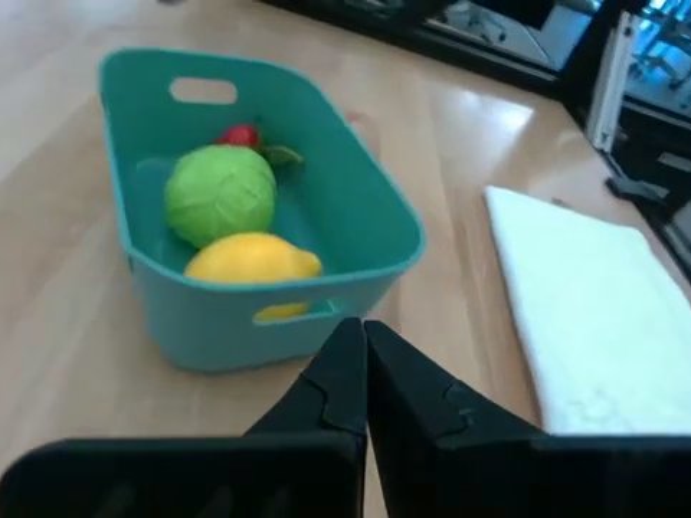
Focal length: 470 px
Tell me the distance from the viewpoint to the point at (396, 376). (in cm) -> around 7.8 centimetres
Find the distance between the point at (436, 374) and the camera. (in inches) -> around 3.1 inches
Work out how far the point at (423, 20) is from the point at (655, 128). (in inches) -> around 12.6 inches
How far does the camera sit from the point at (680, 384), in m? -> around 0.225 metres
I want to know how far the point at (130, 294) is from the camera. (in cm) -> around 18.6 centimetres
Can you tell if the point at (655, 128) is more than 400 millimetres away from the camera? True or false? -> true
